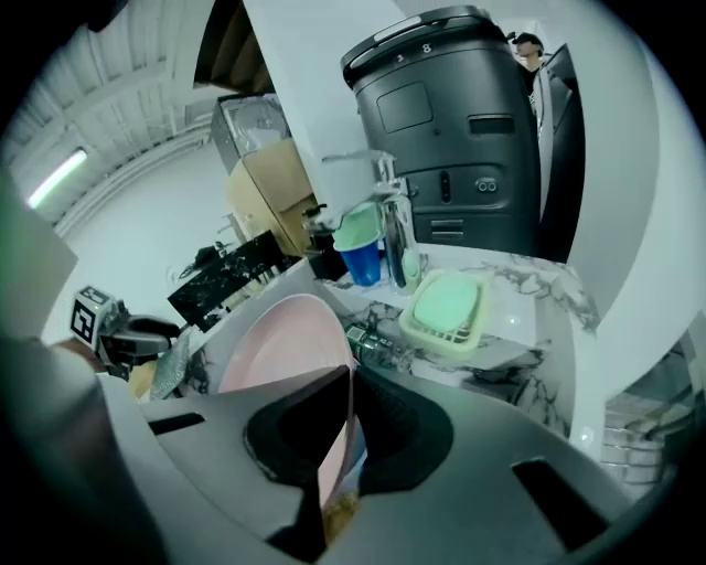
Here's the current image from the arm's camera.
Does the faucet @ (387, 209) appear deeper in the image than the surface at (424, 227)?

No.

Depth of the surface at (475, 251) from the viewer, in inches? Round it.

8 inches.

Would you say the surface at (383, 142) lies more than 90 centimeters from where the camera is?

No.

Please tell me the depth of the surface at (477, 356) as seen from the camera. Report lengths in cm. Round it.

17 centimeters.

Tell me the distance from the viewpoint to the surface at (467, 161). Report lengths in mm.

332 millimeters.

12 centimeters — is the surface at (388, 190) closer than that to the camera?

No.

